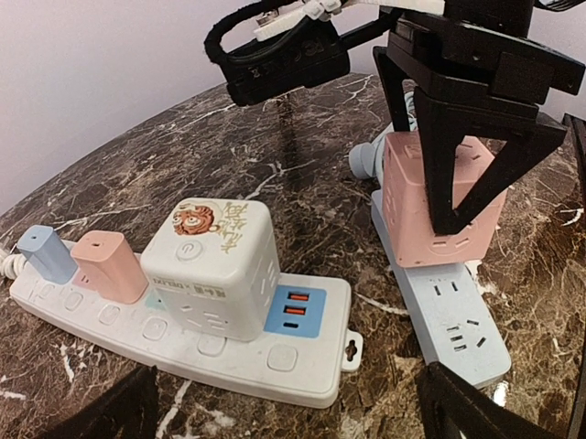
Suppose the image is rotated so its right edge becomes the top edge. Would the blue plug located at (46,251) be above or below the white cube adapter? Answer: below
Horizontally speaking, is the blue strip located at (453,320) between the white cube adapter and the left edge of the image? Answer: no
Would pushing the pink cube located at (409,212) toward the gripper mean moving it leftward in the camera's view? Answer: yes
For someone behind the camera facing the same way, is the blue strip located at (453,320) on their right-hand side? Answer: yes
